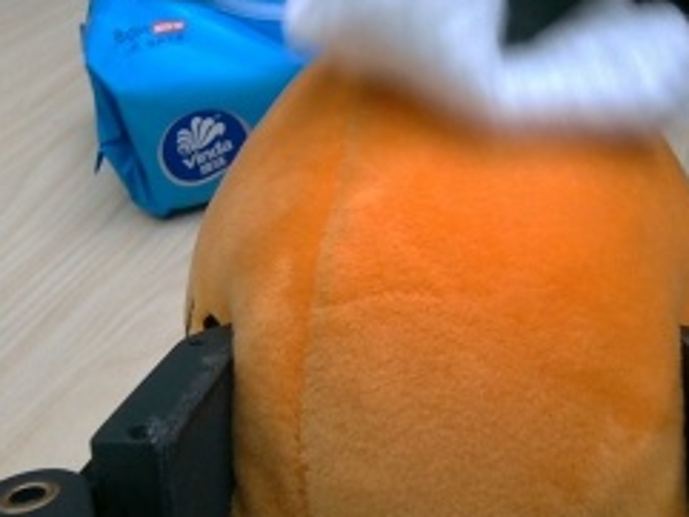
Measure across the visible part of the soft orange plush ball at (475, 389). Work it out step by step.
True span: about 5.8 cm
Edge pixels: (234, 351), (680, 422)
Span in the image = sqrt((680 - 234)^2 + (422 - 351)^2) = 452 px
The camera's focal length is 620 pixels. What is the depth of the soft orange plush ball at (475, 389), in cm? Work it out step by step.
Distance = focal length * true span / span in the image = 620 * 5.8 / 452 = 8.0 cm
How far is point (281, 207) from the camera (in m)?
0.082
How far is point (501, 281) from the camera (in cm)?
7.3
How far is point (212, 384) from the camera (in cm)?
7.6
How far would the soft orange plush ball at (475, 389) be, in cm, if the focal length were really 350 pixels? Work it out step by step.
Distance = focal length * true span / span in the image = 350 * 5.8 / 452 = 4.5 cm
